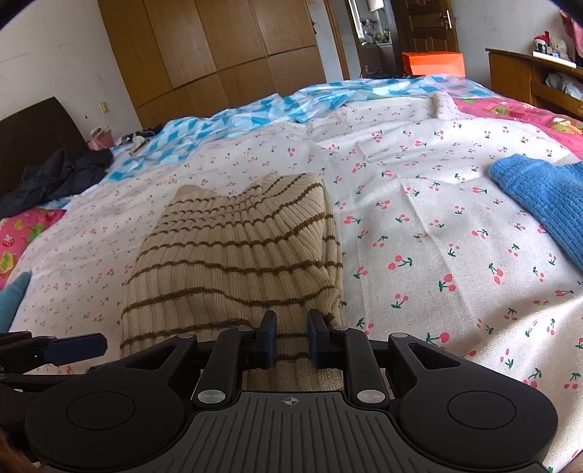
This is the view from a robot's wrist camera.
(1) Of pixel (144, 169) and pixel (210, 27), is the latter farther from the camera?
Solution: Yes.
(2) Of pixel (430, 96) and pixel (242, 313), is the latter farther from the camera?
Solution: No.
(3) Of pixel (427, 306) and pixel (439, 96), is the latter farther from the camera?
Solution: Yes.
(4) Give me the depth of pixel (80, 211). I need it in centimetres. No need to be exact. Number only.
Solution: 57
